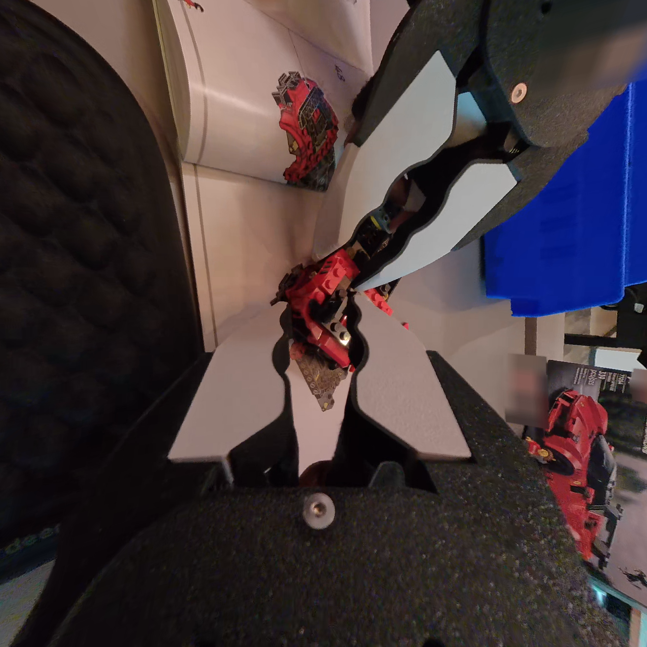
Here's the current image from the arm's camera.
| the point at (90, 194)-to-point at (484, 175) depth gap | 3.2 centimeters. |
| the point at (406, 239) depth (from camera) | 13.6 centimeters. |
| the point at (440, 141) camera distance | 11.4 centimeters. |
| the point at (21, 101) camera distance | 8.1 centimeters. |
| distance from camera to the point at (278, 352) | 9.7 centimeters. |
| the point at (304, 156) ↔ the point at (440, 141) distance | 6.5 centimeters. |
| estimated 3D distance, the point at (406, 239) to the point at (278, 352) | 8.7 centimeters. |
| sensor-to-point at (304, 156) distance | 14.0 centimeters. |
